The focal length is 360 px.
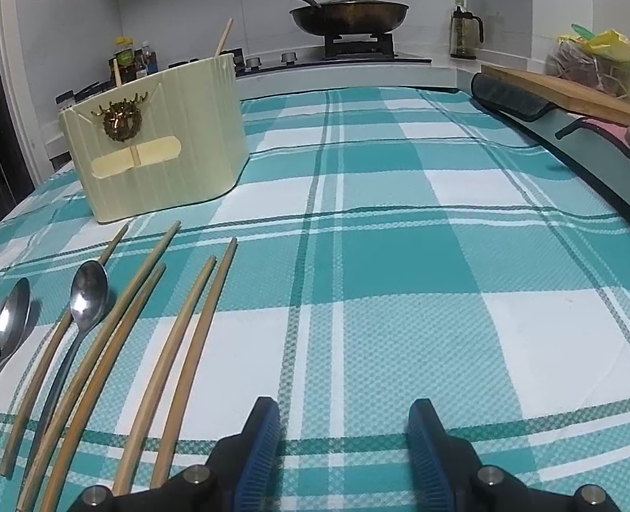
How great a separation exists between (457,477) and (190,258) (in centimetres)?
21.2

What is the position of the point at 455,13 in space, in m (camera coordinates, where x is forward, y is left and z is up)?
(0.921, -0.435, 0.833)

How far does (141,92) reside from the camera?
9.78 inches

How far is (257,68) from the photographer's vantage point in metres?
0.78

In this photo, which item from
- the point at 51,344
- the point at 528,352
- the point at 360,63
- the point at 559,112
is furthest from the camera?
the point at 360,63

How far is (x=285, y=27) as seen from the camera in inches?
43.09

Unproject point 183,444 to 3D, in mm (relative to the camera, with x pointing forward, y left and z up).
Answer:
(124, 56, -74)

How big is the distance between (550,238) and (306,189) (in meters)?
0.20

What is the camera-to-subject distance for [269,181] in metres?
0.33

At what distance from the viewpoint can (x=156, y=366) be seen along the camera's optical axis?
157mm

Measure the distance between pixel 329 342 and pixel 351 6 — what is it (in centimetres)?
87.7

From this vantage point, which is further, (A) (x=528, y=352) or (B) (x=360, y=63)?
(B) (x=360, y=63)

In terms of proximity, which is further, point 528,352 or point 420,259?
point 420,259

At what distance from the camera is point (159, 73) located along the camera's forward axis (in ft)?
0.79

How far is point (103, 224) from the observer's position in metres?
0.32

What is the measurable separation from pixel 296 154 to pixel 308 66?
1.683 feet

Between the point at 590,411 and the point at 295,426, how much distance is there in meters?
0.13

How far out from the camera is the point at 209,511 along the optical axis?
0.06 metres

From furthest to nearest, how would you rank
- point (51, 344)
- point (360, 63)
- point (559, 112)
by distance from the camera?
point (360, 63) → point (559, 112) → point (51, 344)

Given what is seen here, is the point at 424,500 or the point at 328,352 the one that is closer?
the point at 424,500

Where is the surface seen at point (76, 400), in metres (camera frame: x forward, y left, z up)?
(0.146, 0.128, -0.069)

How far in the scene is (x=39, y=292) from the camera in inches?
9.40

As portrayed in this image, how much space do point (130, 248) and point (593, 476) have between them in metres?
0.32
